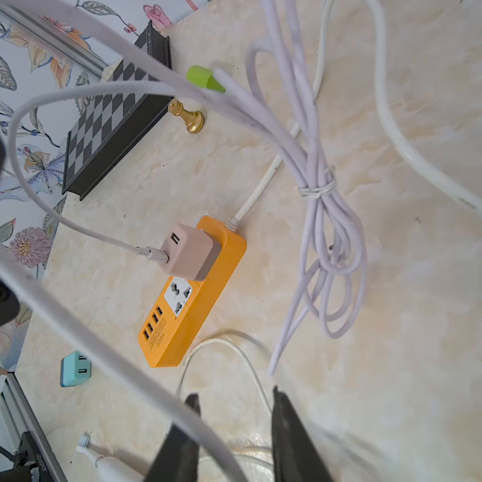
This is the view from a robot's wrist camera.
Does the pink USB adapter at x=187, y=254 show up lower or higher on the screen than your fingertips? higher
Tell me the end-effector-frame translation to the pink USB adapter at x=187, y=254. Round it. left 4 cm; down 3 cm; forward 17 cm
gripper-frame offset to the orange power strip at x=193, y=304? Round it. left 4 cm; down 9 cm; forward 18 cm
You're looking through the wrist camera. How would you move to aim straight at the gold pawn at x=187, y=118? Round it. left 7 cm; up 6 cm
